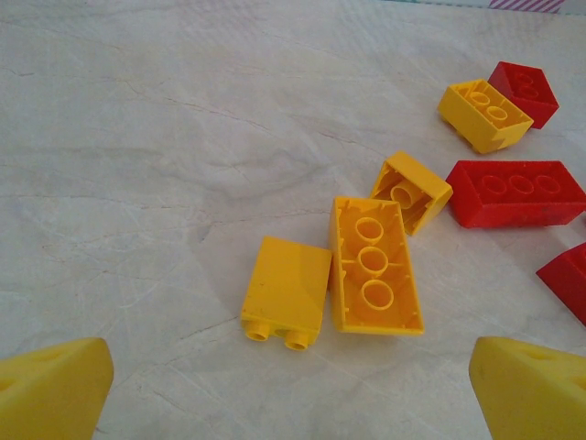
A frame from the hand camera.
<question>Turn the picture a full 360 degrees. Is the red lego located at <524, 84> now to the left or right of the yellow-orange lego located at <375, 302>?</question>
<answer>right</answer>
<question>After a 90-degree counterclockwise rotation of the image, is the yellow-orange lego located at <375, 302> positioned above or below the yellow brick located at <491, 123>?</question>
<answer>below</answer>
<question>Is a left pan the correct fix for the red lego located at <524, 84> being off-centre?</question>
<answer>no</answer>
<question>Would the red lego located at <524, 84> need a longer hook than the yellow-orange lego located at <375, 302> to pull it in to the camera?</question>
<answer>yes</answer>
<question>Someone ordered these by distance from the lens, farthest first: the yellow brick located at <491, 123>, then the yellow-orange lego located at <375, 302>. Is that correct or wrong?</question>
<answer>correct</answer>
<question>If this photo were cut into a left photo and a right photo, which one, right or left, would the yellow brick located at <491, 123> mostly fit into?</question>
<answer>right</answer>
